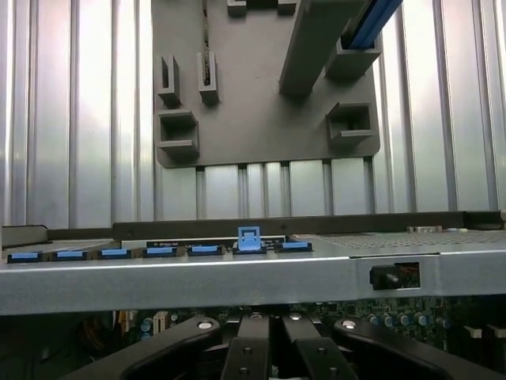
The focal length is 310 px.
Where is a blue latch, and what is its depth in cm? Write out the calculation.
Location: (250, 241)
Edges: (238, 239), (260, 239)
Size in pixels = 260 − 238 = 22 px
Actual size ≈ 1.1 cm
Depth = focal length × actual size ÷ size in pixels = 310 × 1.1 ÷ 22 = 15.5 cm
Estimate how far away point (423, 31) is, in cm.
31.1
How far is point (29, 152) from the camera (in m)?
0.295
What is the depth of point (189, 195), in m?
0.293
